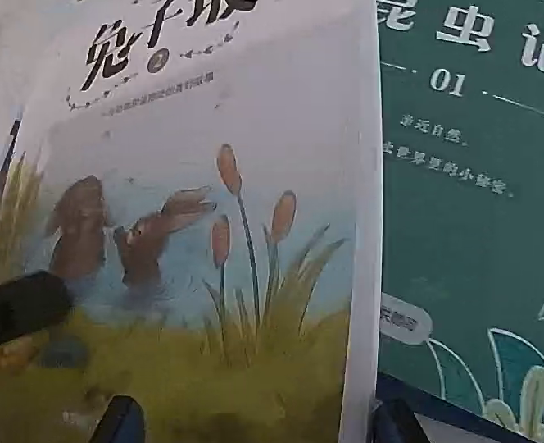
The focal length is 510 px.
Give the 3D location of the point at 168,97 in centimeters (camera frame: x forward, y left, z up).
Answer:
(16.2, 3.4, 4.2)

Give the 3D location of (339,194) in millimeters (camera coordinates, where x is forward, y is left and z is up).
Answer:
(122, -16, 7)

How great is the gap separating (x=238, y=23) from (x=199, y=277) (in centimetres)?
8.4

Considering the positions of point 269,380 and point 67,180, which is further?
point 67,180

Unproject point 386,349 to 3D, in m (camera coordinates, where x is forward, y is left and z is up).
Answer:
(0.119, -0.028, -0.031)

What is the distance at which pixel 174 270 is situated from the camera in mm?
139

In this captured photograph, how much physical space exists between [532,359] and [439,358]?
23 millimetres

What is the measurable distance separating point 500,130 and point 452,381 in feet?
0.214

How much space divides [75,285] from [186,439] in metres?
0.067

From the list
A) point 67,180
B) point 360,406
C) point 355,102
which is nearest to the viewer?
point 360,406

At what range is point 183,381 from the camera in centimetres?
12.7

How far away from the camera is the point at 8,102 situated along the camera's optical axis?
13.34 inches

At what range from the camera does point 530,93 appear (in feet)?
0.398

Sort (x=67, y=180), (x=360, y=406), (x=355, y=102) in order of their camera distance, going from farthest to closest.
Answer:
(x=67, y=180)
(x=355, y=102)
(x=360, y=406)

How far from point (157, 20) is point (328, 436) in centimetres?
15.7

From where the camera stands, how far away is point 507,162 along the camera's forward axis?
0.119 metres

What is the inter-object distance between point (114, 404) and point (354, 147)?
83mm

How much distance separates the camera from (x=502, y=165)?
4.68 inches

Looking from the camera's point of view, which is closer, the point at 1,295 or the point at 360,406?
the point at 360,406

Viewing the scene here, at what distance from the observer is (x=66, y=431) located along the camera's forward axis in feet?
0.470

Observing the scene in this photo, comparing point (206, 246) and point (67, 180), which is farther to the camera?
point (67, 180)

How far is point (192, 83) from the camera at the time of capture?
0.158 m

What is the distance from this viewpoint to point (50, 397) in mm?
152
